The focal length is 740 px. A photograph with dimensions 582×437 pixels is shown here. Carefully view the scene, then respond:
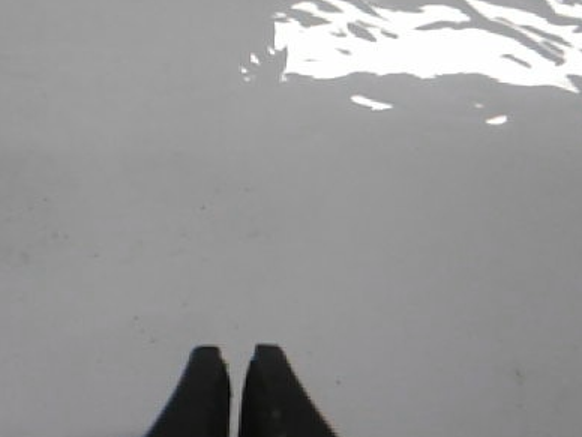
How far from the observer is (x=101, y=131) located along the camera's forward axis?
170mm

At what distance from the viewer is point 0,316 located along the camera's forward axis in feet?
0.53

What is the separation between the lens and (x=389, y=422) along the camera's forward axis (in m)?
0.16

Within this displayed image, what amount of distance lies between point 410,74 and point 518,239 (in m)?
0.04

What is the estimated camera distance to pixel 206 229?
0.549 feet

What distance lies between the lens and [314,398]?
0.16m

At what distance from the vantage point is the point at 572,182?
0.17 meters

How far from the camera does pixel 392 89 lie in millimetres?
176

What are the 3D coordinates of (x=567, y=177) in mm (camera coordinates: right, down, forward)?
(63, -9, 174)

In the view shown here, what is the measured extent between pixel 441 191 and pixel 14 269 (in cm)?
9.8

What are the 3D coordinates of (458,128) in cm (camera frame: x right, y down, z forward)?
(3.9, -2.1, 17.4)

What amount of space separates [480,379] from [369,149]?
0.06m

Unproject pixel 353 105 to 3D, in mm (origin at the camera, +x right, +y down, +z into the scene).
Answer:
(15, -26, 174)

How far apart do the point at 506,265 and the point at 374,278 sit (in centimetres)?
2.9

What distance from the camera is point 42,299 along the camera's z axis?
163 mm

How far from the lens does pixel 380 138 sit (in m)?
0.17

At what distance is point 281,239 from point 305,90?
1.42 inches

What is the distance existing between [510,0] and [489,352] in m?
0.08
